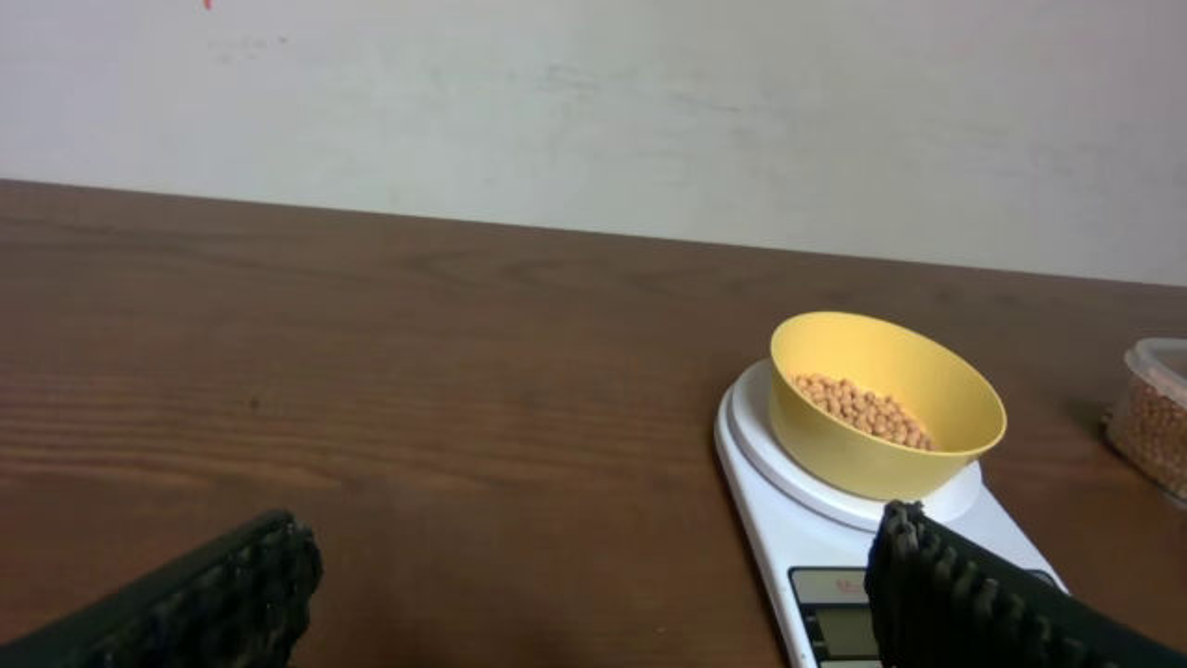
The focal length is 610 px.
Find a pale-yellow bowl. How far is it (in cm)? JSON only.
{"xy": [850, 346], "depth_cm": 36.5}
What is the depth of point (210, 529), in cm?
26.6
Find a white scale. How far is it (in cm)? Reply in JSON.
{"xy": [809, 522], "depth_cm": 29.7}
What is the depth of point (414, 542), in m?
0.278
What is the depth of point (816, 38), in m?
0.555
